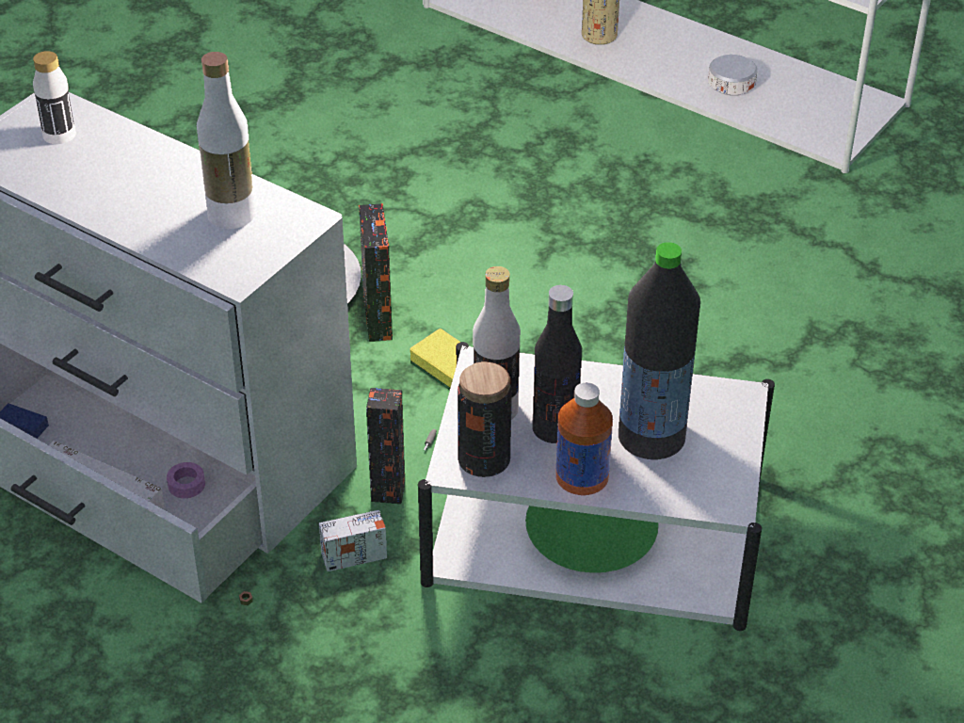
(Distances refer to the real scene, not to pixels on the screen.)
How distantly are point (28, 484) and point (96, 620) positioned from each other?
0.215 meters

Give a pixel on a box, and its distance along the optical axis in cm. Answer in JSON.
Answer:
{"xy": [386, 445], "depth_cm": 252.4}

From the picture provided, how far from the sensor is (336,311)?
242.9cm

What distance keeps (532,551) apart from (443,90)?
1.102 meters

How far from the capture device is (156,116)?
3.271m

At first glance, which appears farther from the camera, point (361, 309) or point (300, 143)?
point (300, 143)

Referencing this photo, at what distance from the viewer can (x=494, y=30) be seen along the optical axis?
3.463 metres

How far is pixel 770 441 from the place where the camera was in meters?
2.695

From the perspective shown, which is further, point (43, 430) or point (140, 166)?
point (43, 430)

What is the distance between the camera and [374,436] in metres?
2.515

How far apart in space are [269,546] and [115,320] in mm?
378

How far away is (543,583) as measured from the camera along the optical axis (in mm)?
2480

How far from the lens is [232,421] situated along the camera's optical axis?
2368mm

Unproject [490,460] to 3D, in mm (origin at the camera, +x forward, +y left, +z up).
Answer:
(2351, -11, -124)

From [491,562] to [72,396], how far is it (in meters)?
0.690

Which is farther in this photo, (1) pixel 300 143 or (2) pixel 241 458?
(1) pixel 300 143

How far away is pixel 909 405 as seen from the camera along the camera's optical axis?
275.0cm

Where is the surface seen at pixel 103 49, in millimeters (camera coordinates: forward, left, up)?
(3422, 691, 569)
